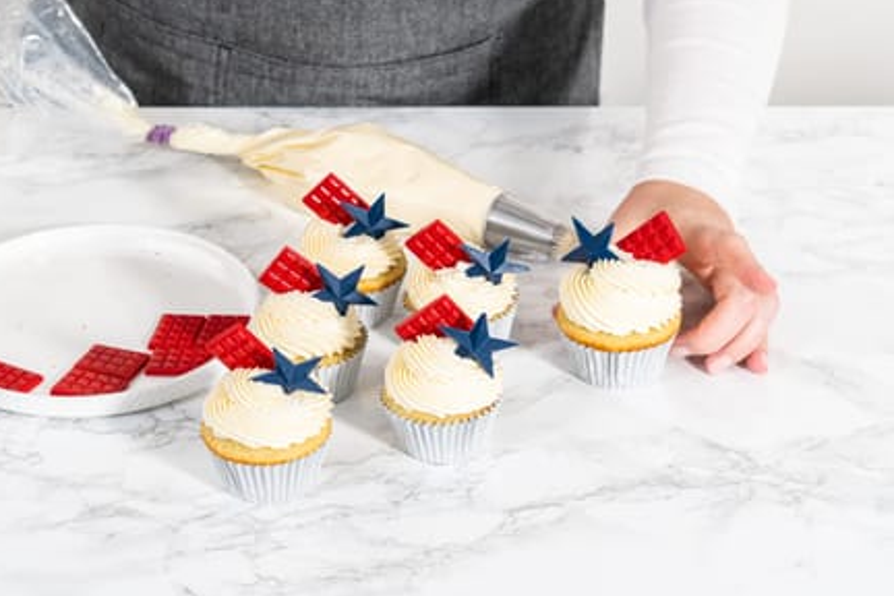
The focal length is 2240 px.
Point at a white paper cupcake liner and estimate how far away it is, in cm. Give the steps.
Pixel: (272, 477)
Edges: (222, 481), (319, 472)
Size in pixels = sqrt((319 - 222)^2 + (481 - 472)^2) = 97 px
Real size: about 5.1 cm
Depth = focal length * real size / size in pixels = 2240 * 5.1 / 97 = 117.8 cm
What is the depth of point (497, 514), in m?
1.181
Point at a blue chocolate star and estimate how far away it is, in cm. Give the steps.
Pixel: (479, 344)
Edges: (441, 328), (508, 348)
Size in pixels = sqrt((508 - 441)^2 + (348 - 328)^2) = 70 px
Real size: about 3.7 cm
Depth = focal length * real size / size in pixels = 2240 * 3.7 / 70 = 118.4 cm
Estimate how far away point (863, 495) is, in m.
1.199
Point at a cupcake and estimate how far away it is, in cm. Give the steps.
Pixel: (621, 303)
Edges: (605, 385), (640, 226)
Size in pixels = sqrt((640 - 605)^2 + (385 - 226)^2) = 163 px
Real size: about 9.2 cm
Depth = focal length * real size / size in pixels = 2240 * 9.2 / 163 = 126.4 cm
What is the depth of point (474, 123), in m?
1.532
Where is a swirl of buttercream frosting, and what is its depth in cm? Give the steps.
Pixel: (263, 410)
Edges: (203, 402), (328, 419)
Size in pixels = sqrt((328 - 203)^2 + (419 - 402)^2) = 126 px
Real size: about 6.5 cm
Depth = focal length * real size / size in pixels = 2240 * 6.5 / 126 = 115.6 cm
